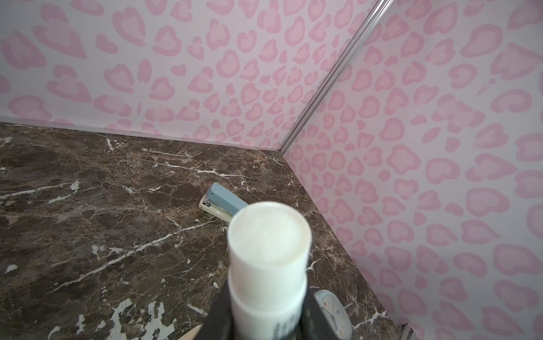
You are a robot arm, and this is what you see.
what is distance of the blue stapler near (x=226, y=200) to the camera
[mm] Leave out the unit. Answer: 446
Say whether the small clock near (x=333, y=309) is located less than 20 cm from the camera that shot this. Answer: Yes.
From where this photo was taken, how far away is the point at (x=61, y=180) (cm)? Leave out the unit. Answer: 35.3
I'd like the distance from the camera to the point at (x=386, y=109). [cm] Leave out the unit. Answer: 62.7
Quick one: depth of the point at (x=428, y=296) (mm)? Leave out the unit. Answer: 546
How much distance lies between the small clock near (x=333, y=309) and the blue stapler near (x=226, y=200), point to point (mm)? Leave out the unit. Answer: 397
